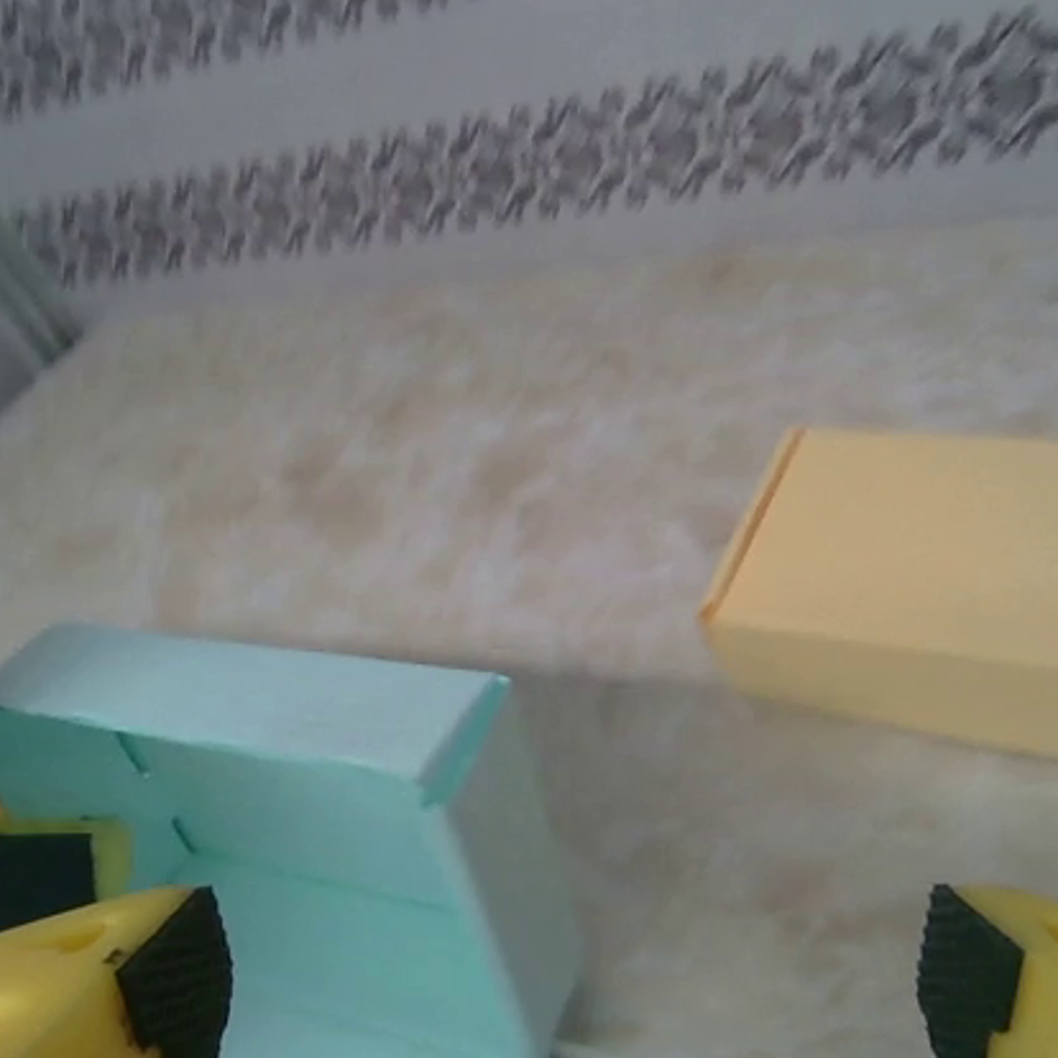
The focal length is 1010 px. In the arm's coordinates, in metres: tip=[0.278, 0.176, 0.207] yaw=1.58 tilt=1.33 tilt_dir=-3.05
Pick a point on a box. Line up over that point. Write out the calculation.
Box: at (1020, 596)
Where the gripper would land: below the image
Gap right in the image ≈ 0.095 m
Gap up in the image ≈ 0.174 m
Image right, in the arm's axes = (cos(yaw), sin(yaw)) = (cos(1.58), sin(1.58)) = (-0.009, 1.000)
Image up, in the arm's axes = (-sin(yaw), cos(yaw)) = (-1.000, -0.009)
Move = gap right × image right + gap up × image up = 0.095 × (-0.009, 1.000) + 0.174 × (-1.000, -0.009) = (-0.175, 0.093) m
New position = tip + move = (0.278, 0.176) + (-0.175, 0.093) = (0.103, 0.269) m
Length of the move = √((-0.175)² + 0.093²) = 0.198 m
Already lined up (within 0.02 m)? 0.198 ≥ 0.02, so no
